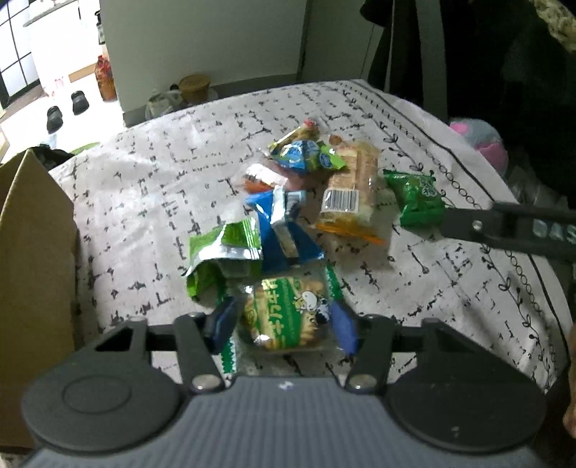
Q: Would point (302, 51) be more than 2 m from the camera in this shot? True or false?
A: False
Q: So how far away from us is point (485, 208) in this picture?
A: I'd say 22.4 cm.
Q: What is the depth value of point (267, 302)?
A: Roughly 14.1 cm.
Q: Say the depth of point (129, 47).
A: Roughly 73.6 cm from the viewpoint.
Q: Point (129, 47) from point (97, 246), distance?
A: approx 107.1 cm
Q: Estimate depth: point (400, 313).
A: It's about 17.7 cm away.
